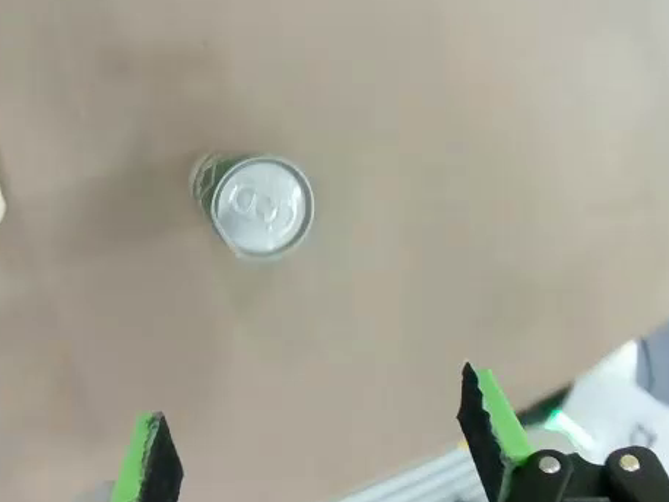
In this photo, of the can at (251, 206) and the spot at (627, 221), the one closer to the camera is the can at (251, 206).
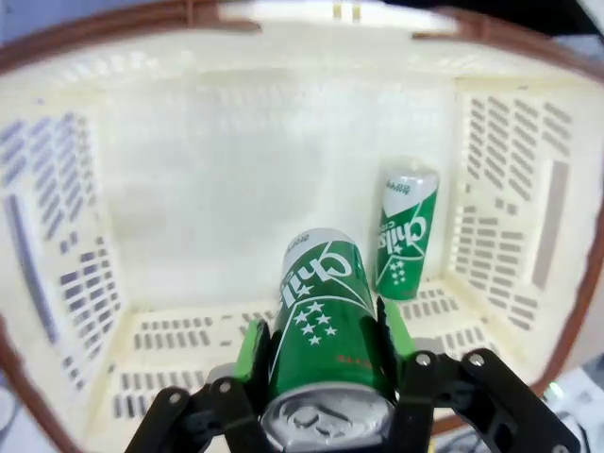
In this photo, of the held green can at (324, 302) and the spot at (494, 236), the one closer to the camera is the held green can at (324, 302).
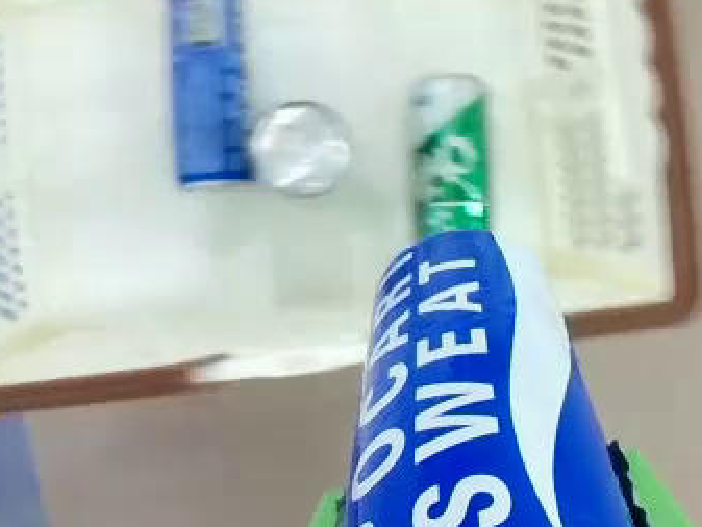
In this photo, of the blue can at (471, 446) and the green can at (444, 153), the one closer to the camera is the blue can.
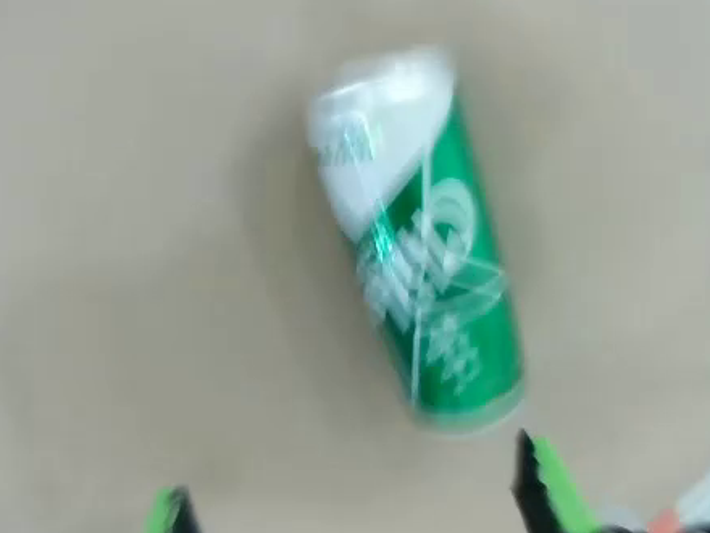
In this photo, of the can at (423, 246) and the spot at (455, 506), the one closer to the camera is the can at (423, 246).
